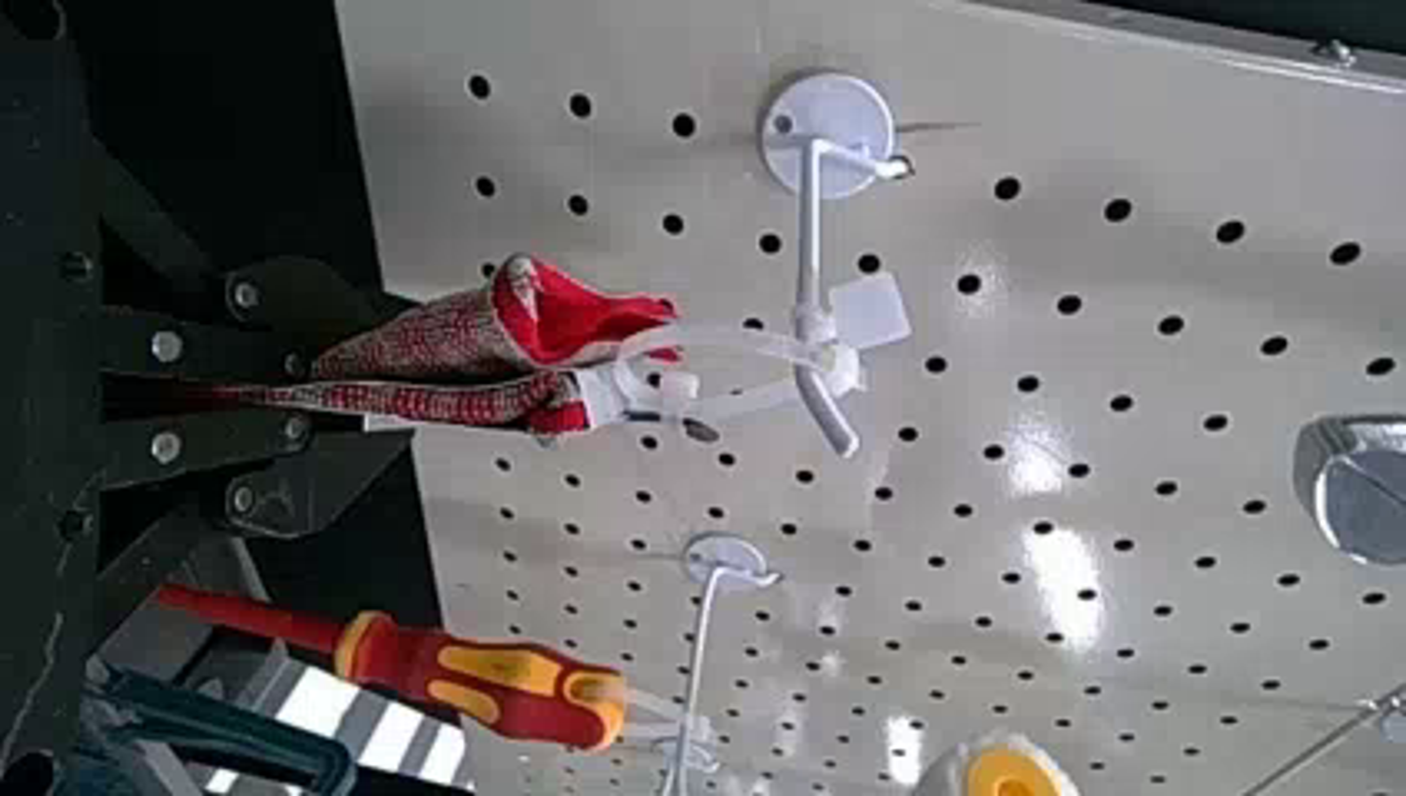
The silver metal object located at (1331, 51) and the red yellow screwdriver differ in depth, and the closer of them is the silver metal object.
